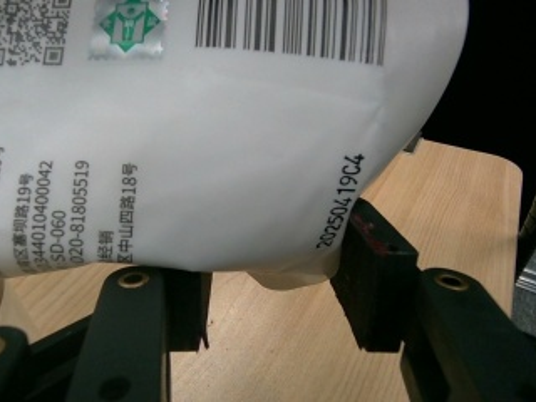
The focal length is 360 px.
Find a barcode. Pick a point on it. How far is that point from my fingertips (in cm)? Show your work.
Where the fingertips would meet: at (265, 225), depth ≈ 11.4 cm
Barcode: at (334, 29), depth ≈ 6.4 cm
Ahead = object depth − fingertip depth = 6.4 − 11.4 = -5.0 cm
Right of the fingertips ≈ 0.8 cm
Down from the fingertips ≈ -3.8 cm
Total distance = √(ahead² + right² + down²) = √((-5.0)² + 0.8² + (-3.8)²) = 6.3 cm
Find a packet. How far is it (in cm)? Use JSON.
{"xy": [126, 131], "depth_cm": 6.1}
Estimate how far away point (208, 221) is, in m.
0.065
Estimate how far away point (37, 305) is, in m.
0.202
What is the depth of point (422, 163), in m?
0.309
